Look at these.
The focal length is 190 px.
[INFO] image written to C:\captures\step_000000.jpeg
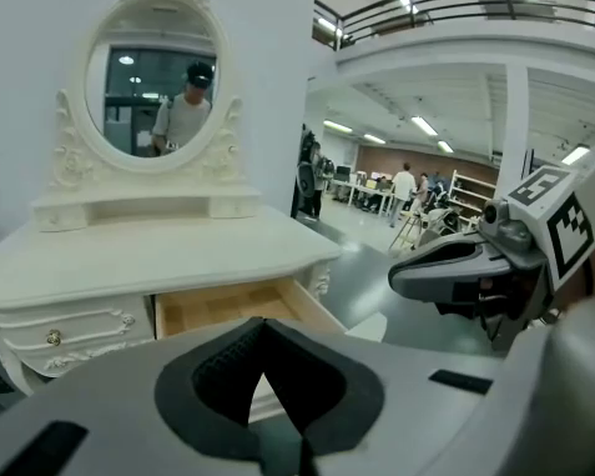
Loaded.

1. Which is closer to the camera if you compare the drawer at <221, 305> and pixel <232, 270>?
pixel <232, 270>
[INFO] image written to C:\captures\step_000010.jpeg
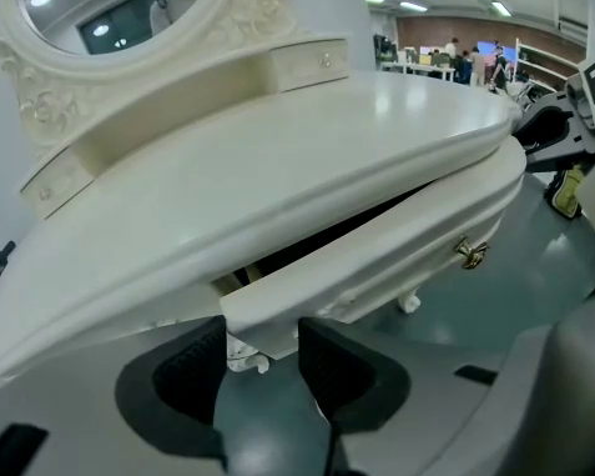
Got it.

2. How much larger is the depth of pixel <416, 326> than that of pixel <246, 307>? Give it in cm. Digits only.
50.6
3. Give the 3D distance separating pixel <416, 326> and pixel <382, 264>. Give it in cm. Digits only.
67.6
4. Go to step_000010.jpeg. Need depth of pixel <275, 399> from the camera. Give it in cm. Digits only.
56.8
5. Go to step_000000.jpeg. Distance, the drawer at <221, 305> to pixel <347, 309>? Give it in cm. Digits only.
124.2
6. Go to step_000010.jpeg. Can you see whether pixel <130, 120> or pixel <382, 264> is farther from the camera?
pixel <130, 120>
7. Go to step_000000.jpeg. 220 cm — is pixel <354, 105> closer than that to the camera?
no
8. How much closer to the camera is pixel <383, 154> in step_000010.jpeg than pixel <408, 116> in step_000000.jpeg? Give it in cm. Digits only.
342.0
